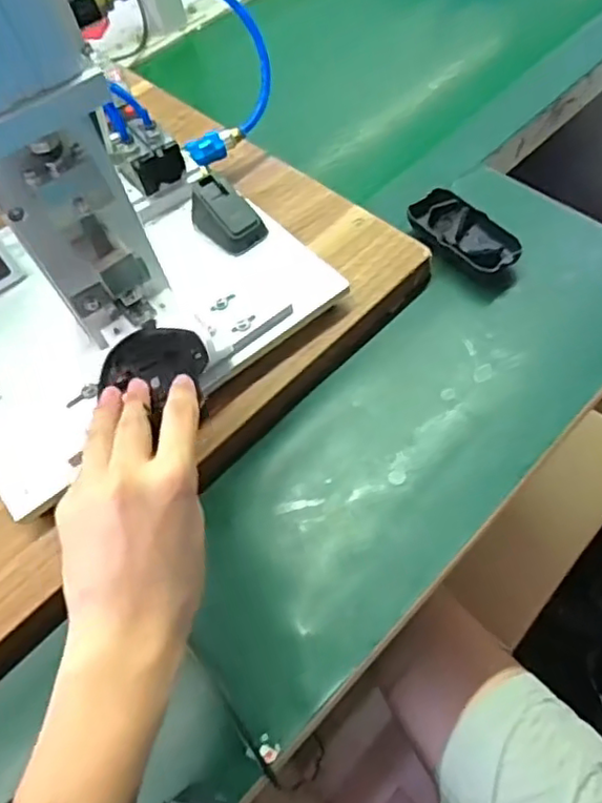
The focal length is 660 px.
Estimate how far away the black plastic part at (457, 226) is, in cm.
61.4
